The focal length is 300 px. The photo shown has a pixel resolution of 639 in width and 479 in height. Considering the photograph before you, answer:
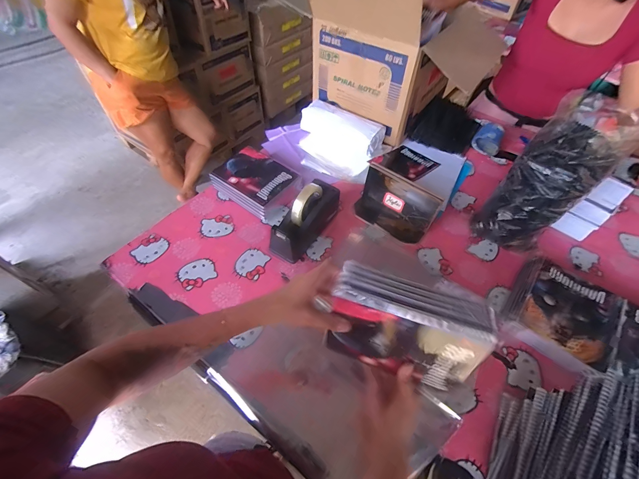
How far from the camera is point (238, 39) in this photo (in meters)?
1.97

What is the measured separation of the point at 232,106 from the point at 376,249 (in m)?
1.94

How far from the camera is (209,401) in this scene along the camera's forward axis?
135.4cm

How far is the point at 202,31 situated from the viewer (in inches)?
69.23

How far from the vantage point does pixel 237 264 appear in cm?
71.0

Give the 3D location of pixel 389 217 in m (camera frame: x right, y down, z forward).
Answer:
(0.190, -0.059, 0.807)

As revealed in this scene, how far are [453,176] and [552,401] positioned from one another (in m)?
0.63

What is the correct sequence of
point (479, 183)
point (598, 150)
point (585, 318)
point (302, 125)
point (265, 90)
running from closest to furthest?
1. point (598, 150)
2. point (585, 318)
3. point (479, 183)
4. point (302, 125)
5. point (265, 90)

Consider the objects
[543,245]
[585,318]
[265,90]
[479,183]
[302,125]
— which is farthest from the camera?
[265,90]

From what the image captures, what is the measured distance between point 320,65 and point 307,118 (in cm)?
16.3

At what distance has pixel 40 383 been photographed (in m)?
0.33

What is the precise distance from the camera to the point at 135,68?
1327mm

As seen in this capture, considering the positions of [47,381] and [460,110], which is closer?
[47,381]

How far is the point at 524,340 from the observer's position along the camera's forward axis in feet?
1.94

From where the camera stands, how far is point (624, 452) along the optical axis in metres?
0.32

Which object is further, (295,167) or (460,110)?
(460,110)

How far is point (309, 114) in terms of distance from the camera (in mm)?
1009

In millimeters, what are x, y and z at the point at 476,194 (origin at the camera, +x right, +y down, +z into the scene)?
(467, -133, 892)

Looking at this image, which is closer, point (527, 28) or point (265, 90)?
point (527, 28)

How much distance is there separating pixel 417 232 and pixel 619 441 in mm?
506

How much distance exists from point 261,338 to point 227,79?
2.02m

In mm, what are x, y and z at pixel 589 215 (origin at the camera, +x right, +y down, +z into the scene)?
(681, -61, 756)

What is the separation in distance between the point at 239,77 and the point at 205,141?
74.1 cm
